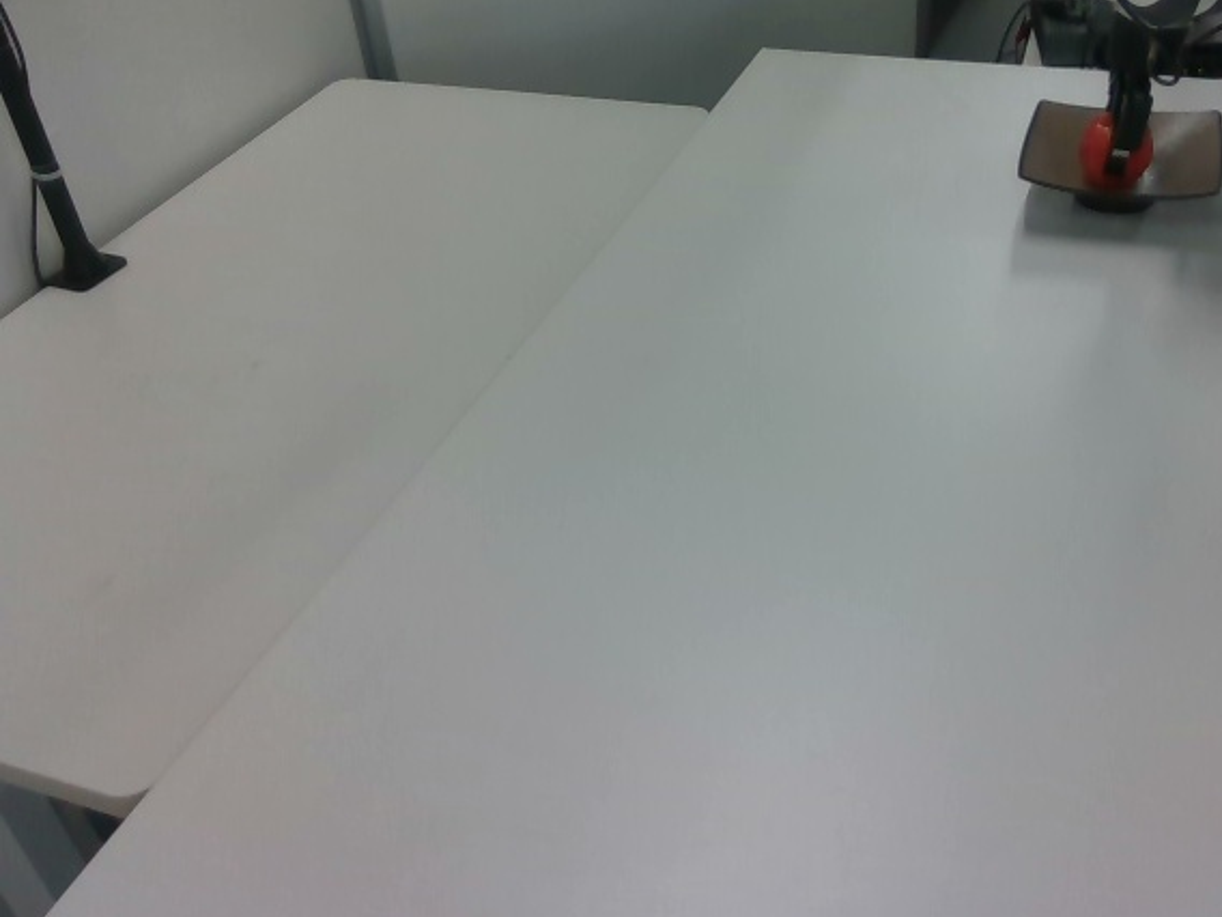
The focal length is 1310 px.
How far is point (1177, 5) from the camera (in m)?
1.18
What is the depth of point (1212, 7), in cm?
119.9
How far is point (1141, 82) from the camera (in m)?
1.37
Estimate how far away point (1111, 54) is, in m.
1.38
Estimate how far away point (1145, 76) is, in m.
1.36
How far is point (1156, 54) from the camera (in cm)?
134.9
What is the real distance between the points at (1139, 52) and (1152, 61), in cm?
1.7
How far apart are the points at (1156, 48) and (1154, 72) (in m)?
0.03
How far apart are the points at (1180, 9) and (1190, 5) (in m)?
0.01
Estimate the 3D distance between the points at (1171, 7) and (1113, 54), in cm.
19.5
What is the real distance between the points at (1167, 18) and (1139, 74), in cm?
17.4
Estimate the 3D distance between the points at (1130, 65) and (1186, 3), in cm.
19.1
